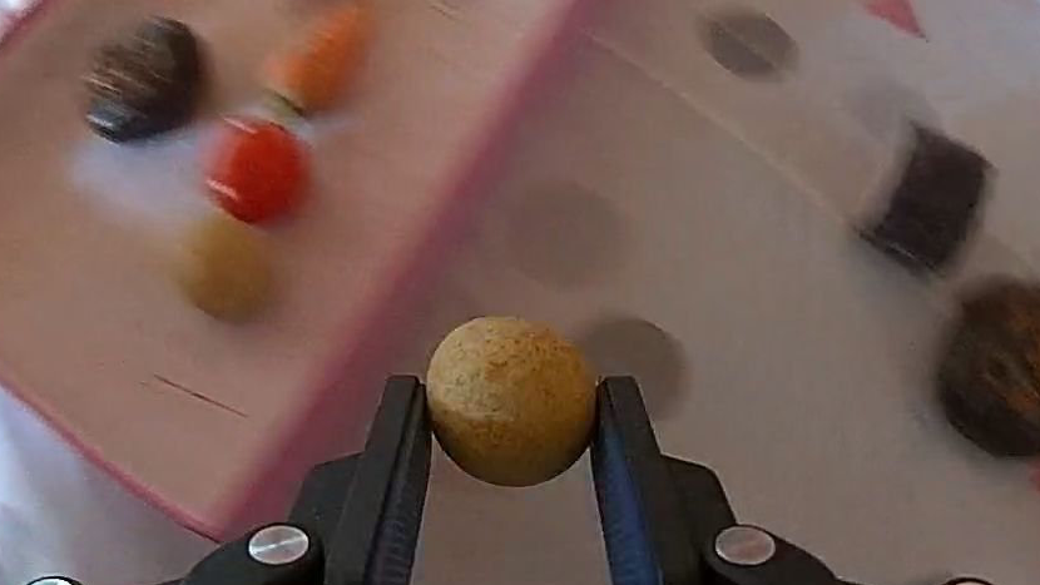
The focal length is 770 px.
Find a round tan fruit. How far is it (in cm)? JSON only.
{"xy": [511, 398], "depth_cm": 10.7}
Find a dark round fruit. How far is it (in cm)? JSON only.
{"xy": [1016, 368], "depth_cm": 15.3}
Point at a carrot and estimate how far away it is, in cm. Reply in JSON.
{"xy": [317, 59], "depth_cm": 22.1}
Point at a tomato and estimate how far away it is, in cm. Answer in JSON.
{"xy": [257, 168], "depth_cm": 19.6}
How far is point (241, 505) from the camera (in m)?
0.138
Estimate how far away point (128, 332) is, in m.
0.194
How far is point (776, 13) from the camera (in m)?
0.249
